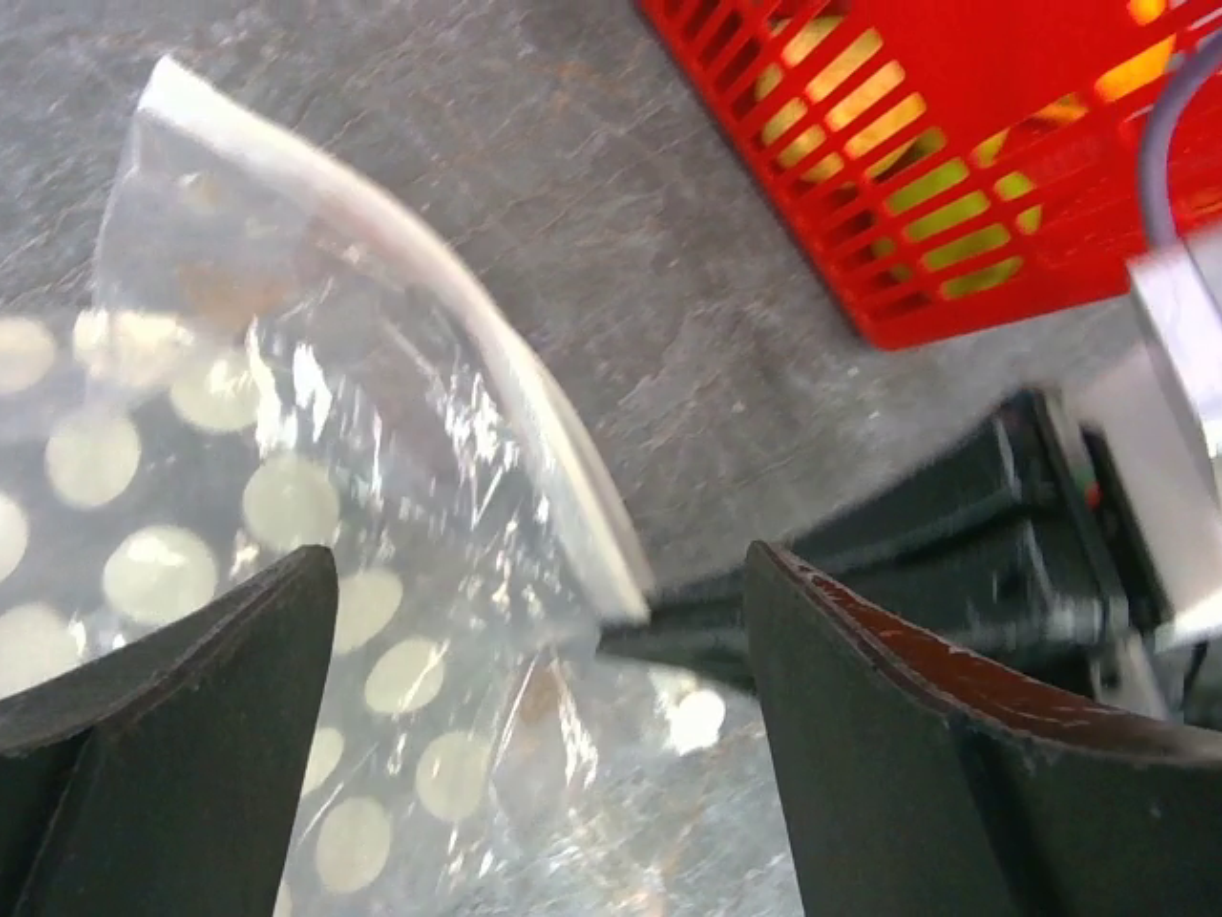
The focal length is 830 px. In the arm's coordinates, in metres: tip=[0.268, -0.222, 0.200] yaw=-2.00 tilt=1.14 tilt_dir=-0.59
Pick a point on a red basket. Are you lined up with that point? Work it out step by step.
Red basket: pixel (965, 224)
Where the gripper would land if lowered straight down: (390, 613)
Error right in the image ≈ 0.203 m
Error up in the image ≈ 0.146 m
Image right, in the arm's axes = (cos(yaw), sin(yaw)) = (cos(-2.00), sin(-2.00)) = (-0.416, -0.909)
Image up, in the arm's axes = (-sin(yaw), cos(yaw)) = (0.909, -0.416)
Move = error right · image right + error up · image up = 0.203 · (-0.416, -0.909) + 0.146 · (0.909, -0.416) = (0.048, -0.245) m
Target = tip + move = (0.268, -0.222) + (0.048, -0.245) = (0.316, -0.467) m
Length of the move = √(0.048² + (-0.245)²) = 0.250 m
Lined up (within 0.02 m)? 0.250 ≥ 0.02, so no
